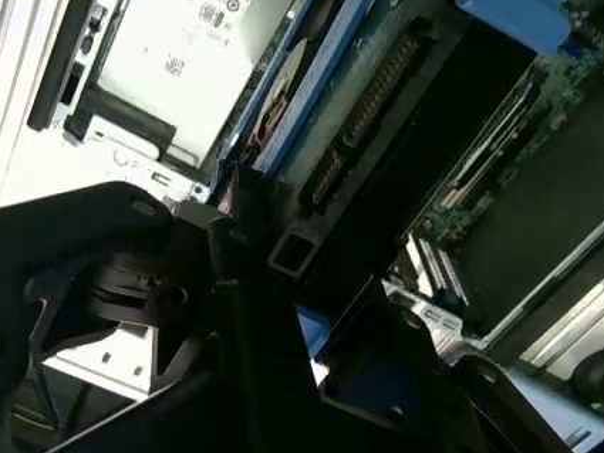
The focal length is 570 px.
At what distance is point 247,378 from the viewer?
7.6 centimetres

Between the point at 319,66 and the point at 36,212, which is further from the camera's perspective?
the point at 319,66

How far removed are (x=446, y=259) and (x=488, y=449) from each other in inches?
16.23

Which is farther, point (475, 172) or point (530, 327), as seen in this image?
point (475, 172)

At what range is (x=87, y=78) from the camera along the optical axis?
0.312 metres

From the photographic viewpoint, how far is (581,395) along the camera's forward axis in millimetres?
653

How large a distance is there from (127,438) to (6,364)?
0.055 ft

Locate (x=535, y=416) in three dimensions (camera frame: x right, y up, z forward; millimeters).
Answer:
(45, -37, 110)

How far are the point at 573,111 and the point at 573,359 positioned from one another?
30.1 cm

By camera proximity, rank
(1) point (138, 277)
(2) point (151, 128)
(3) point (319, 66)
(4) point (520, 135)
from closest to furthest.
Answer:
(1) point (138, 277), (3) point (319, 66), (2) point (151, 128), (4) point (520, 135)

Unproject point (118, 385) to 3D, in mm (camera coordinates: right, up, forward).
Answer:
(-218, -189, 647)

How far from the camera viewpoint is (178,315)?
0.109 metres

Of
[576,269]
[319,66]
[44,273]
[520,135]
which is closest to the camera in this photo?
[44,273]

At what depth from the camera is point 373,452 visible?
82 mm

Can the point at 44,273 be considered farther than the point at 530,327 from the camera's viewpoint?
No

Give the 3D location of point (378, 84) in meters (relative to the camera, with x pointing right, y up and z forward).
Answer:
(0.014, 0.027, 0.109)

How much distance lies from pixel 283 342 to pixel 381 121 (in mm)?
48

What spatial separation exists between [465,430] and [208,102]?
0.901 feet

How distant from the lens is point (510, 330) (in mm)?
397

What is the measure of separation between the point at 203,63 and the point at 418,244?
239mm

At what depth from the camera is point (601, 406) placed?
655mm

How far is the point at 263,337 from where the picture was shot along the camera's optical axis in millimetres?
85

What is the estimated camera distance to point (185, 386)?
0.078m
